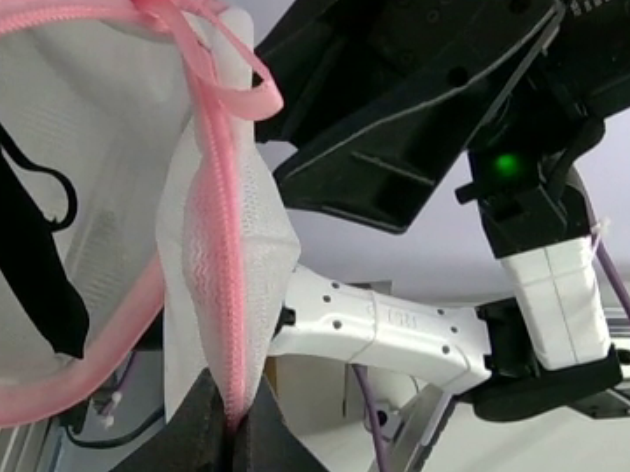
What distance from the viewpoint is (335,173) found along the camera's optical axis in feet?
0.784

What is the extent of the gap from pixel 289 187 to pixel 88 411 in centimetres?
34.9

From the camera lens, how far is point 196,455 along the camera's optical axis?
0.092m

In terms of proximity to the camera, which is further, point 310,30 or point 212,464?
point 310,30

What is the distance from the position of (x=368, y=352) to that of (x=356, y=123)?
32.8 cm

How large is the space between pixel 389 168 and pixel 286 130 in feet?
0.159

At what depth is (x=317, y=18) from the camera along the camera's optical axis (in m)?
0.260

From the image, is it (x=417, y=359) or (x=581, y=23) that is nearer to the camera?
(x=581, y=23)

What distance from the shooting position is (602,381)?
1.806 feet

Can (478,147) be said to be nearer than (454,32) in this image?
No

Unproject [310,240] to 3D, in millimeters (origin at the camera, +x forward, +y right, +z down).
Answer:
(862, -6, 6)

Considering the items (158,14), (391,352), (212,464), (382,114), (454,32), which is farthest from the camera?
(391,352)

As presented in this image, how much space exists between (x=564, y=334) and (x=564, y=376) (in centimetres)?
5.3

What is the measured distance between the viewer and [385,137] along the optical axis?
247 millimetres

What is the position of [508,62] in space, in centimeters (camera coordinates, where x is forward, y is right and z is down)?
(25.6, 6.9, -6.2)

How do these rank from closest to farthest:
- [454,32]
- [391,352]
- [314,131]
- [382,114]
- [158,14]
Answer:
[158,14], [382,114], [454,32], [314,131], [391,352]

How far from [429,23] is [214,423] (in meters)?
0.203

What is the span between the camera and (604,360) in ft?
1.790

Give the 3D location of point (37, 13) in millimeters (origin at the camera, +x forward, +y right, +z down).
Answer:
(118, -48, -38)

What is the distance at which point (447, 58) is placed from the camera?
251 mm

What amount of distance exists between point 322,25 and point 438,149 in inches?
2.50

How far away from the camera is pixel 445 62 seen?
25.0cm

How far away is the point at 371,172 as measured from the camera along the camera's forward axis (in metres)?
0.257
